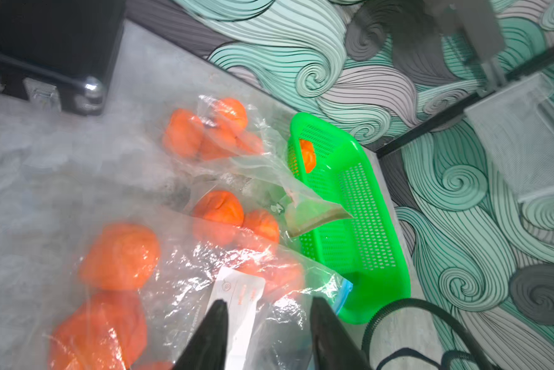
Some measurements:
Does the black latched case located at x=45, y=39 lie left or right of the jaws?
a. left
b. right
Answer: a
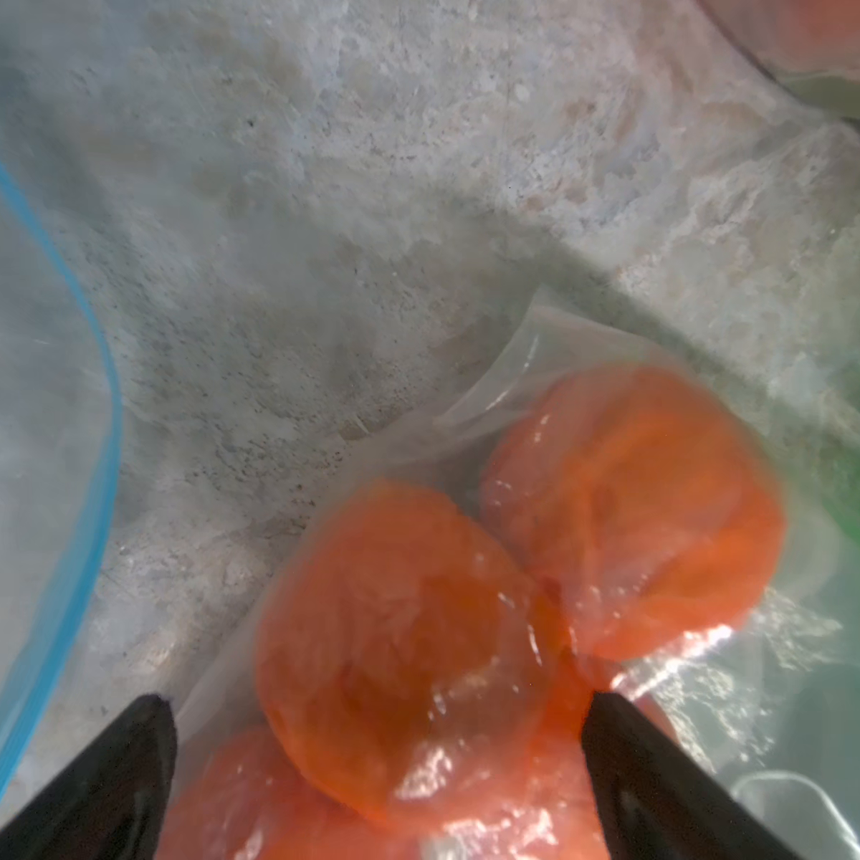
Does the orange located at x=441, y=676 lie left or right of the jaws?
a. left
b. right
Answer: b
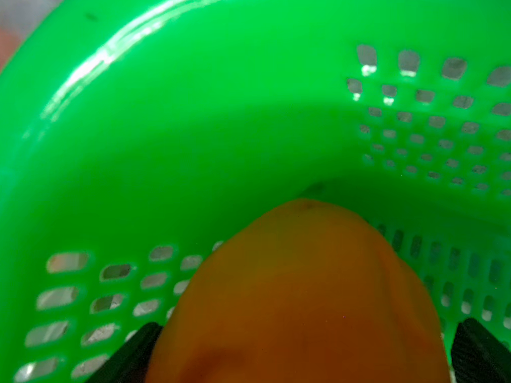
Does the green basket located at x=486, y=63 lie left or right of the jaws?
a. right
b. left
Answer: a
